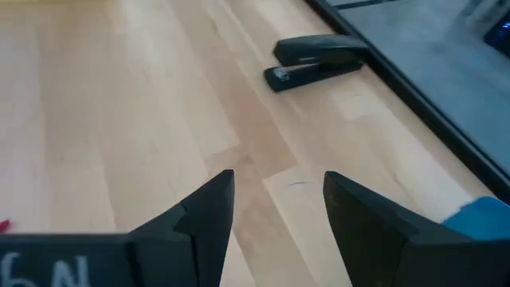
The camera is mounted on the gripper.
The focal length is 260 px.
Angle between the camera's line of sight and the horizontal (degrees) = 55°
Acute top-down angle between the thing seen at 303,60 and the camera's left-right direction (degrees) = 23°
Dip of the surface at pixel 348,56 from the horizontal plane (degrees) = 86°
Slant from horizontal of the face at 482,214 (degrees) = 77°
